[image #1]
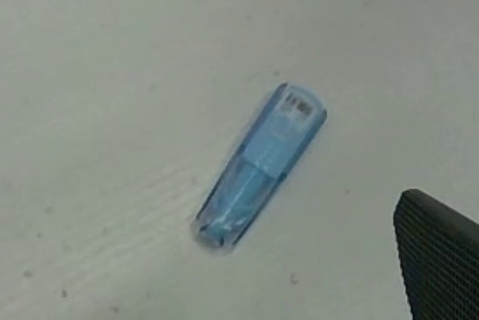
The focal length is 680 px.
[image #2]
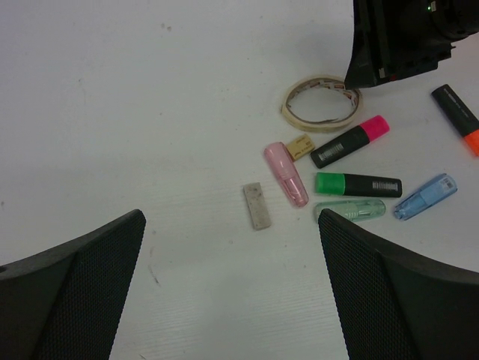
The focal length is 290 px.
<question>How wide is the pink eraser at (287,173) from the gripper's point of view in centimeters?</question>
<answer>2.7 cm</answer>
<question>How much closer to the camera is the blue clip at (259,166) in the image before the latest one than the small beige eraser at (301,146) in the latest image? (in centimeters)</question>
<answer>7.3 cm</answer>
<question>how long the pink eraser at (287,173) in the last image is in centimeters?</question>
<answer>8.6 cm</answer>
